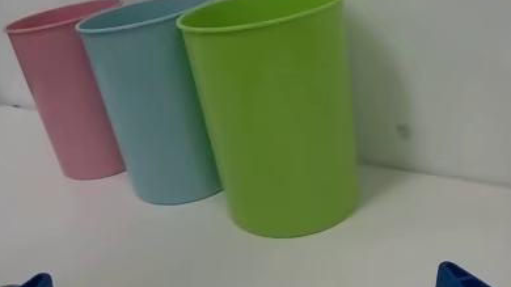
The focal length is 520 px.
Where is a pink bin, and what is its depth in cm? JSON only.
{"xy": [50, 53], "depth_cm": 64.4}
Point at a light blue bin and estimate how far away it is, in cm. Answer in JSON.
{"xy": [142, 68], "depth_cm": 55.0}
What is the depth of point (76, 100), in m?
0.675
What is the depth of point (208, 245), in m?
0.538
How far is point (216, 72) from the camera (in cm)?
46.4
